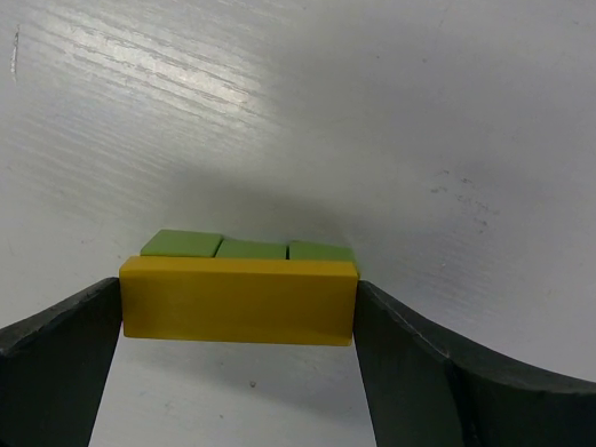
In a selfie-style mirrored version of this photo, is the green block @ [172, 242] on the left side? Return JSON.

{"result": "no"}

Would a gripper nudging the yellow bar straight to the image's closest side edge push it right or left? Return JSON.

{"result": "left"}

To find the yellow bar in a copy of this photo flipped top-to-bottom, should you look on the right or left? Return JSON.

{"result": "left"}

